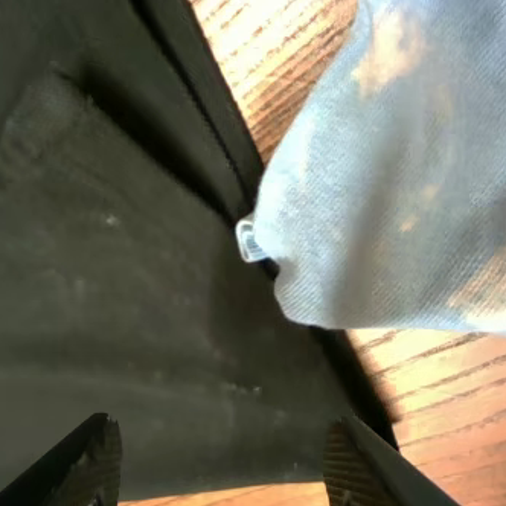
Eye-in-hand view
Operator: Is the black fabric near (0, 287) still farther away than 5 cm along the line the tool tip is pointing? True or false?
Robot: true
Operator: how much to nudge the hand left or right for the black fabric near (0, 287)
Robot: left by 7 cm
